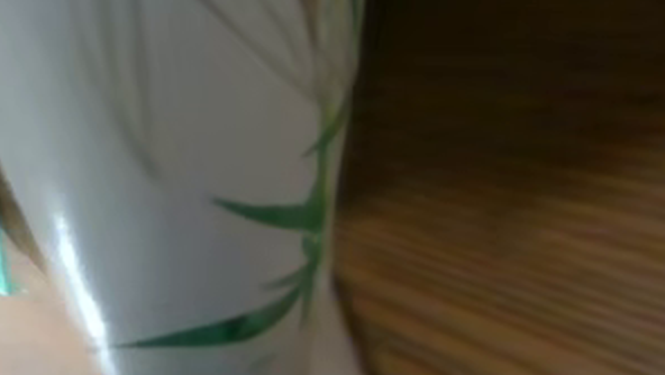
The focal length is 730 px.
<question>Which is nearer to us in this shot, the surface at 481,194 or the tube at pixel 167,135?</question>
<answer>the tube at pixel 167,135</answer>
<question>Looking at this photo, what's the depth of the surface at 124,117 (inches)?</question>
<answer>2.7 in</answer>
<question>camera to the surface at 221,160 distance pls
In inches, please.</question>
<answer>2.9 in</answer>
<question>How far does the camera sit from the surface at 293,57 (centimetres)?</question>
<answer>7.4 cm</answer>
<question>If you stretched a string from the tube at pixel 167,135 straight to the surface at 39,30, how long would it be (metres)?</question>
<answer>0.016 m</answer>
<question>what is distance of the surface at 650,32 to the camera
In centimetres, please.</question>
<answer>7.7 cm</answer>
